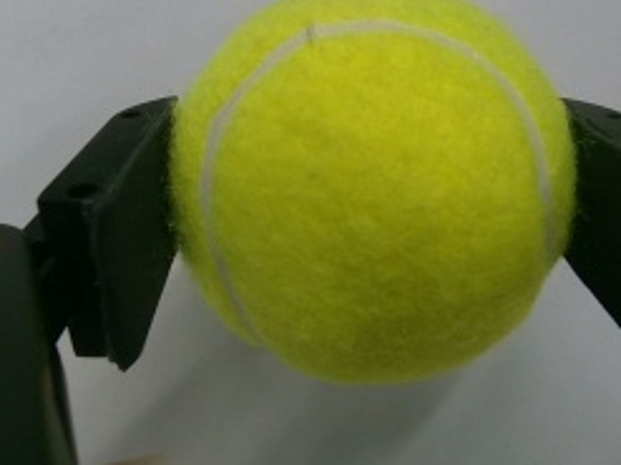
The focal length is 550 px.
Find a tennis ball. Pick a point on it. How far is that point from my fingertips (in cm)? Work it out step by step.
Where the fingertips would meet: at (353, 159), depth ≈ 10.8 cm
Tennis ball: at (370, 152), depth ≈ 7.8 cm
Ahead = object depth - fingertip depth = 7.8 - 10.8 = -3.0 cm
Right of the fingertips ≈ 0.1 cm
Down from the fingertips ≈ 0.0 cm
Total distance = √(ahead² + right² + down²) = √((-3.0)² + 0.1² + 0.0²) = 3.0 cm
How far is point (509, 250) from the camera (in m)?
0.084
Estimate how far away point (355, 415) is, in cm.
12.9
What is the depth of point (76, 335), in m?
0.081
